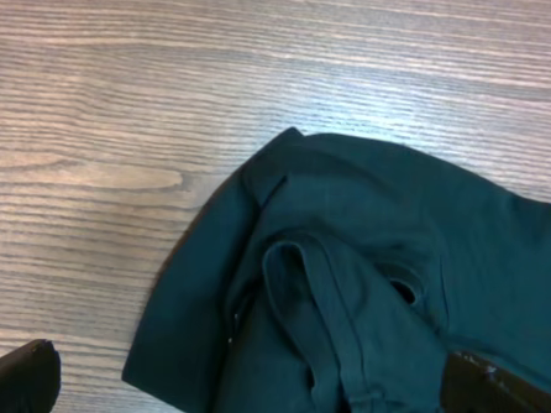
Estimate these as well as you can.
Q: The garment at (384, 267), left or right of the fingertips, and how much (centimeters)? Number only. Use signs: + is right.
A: 9.0
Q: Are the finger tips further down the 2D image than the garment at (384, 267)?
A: yes
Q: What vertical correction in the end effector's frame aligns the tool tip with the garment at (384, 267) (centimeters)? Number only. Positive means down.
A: 7.7
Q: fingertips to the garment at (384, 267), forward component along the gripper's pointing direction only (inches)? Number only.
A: 6.3
